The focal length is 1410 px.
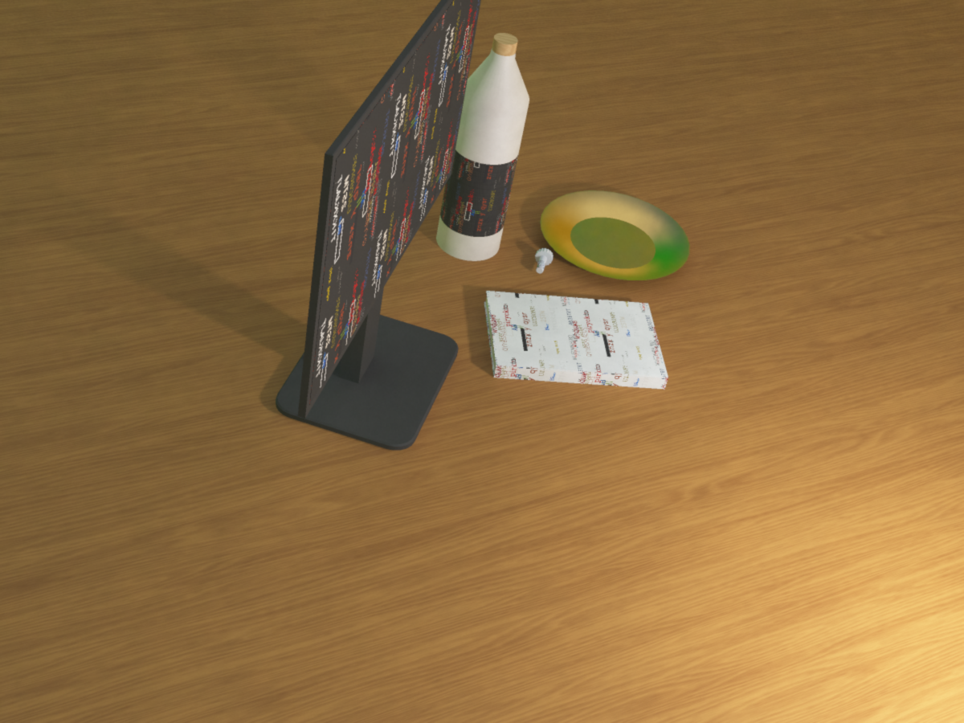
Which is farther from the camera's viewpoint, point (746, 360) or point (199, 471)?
point (746, 360)

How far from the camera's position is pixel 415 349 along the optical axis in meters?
1.737

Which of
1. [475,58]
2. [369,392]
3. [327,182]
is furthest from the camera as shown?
[475,58]

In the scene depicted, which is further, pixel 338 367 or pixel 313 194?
pixel 313 194

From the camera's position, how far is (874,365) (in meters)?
1.880

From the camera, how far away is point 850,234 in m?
2.120

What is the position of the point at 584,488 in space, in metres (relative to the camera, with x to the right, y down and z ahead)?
(0.117, 0.145, 1.613)

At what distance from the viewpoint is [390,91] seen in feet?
4.404

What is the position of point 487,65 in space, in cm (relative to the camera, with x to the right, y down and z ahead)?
(0.7, -36.9, 176.1)

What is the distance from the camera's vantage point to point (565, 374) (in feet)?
5.716

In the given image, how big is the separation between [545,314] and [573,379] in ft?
0.370

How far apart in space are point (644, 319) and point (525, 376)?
0.204m

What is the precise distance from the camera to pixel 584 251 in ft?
6.450

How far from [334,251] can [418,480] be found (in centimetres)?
35.6

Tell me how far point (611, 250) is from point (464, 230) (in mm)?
228

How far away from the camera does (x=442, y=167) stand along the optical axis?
172.0 cm

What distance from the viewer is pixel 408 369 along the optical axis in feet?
5.600
